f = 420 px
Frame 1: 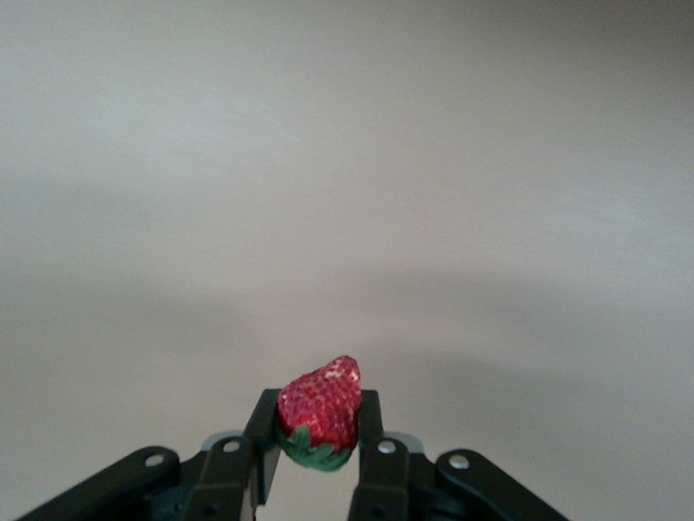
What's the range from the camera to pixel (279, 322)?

29.8 centimeters

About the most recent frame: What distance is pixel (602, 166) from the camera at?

27.6 centimeters

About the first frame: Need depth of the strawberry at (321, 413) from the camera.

13.4 centimeters

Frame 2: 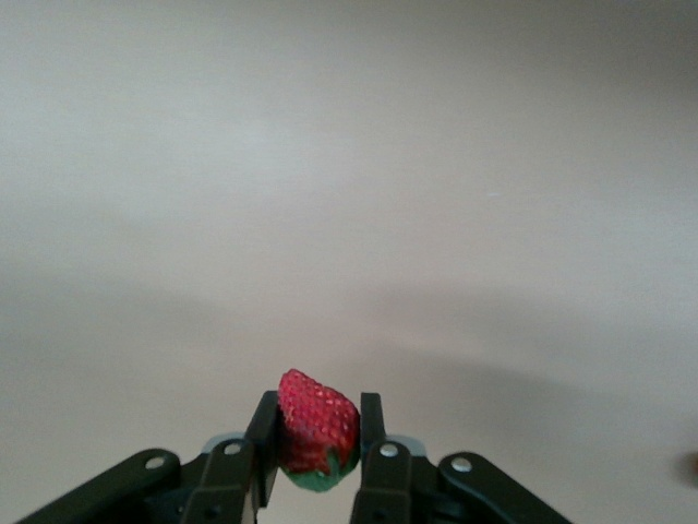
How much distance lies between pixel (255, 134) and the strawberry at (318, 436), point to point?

27.3 centimeters

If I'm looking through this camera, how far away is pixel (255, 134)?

34.0 centimeters

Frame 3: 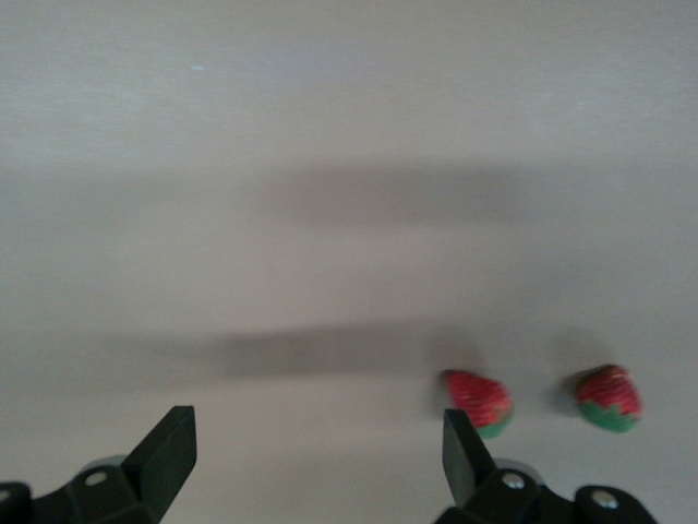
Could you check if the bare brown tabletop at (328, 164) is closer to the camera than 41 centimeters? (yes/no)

yes

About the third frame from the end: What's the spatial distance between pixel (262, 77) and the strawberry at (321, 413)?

22.5 centimeters

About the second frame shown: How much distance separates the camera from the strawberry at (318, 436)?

12.7 centimeters

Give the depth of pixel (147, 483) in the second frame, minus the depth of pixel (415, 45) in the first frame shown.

-16.7 centimeters

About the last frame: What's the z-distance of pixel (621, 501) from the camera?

9.3 centimeters

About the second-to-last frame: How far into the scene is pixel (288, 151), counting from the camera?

33.9 centimeters

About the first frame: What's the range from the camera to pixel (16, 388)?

30.9 centimeters

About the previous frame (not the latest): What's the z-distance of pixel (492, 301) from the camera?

33.6 centimeters

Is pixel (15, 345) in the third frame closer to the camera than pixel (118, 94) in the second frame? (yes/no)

yes

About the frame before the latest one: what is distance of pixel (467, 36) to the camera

31.7 centimeters

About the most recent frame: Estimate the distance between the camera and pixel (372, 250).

21.8 centimeters

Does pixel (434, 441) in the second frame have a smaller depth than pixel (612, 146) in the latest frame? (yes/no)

no

